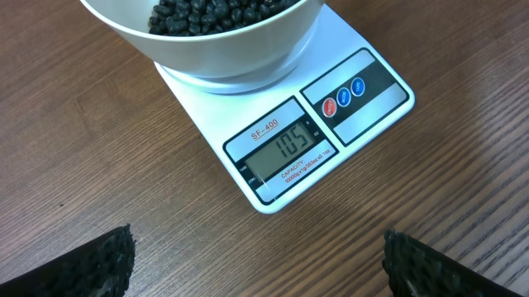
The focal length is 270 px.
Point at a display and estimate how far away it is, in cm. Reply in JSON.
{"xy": [293, 141], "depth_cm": 19.8}
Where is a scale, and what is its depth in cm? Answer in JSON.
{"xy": [285, 118], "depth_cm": 20.2}
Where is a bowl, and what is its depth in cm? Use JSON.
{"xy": [228, 54], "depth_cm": 14.5}
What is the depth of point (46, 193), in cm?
21.9
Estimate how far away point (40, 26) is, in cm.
27.7
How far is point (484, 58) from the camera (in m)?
0.23
